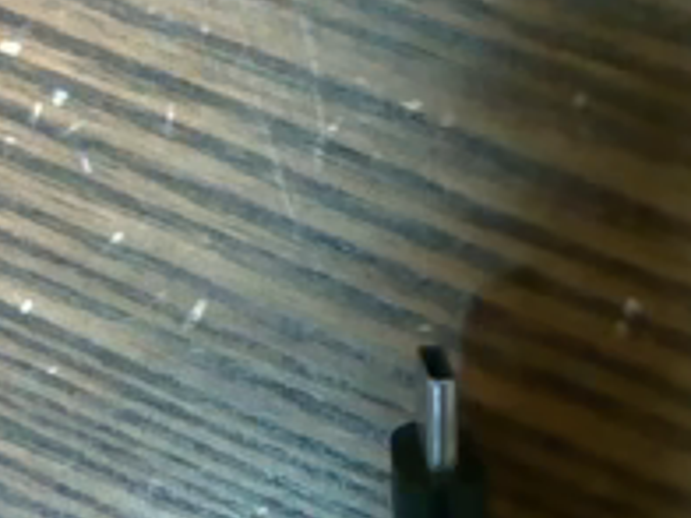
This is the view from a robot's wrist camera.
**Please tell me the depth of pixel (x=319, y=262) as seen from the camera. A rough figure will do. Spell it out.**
ninety-nine millimetres

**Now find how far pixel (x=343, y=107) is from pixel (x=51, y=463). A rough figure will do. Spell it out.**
forty-three millimetres

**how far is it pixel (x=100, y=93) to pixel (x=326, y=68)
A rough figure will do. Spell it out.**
twenty-one millimetres

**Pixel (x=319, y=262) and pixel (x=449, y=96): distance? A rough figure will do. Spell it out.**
eighteen millimetres

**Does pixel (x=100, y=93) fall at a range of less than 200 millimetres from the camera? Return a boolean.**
true

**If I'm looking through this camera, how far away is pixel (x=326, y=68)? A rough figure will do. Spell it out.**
ninety-seven millimetres

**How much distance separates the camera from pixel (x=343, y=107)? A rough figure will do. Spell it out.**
ninety-seven millimetres

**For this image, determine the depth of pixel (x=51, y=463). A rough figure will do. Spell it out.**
one hundred nine millimetres

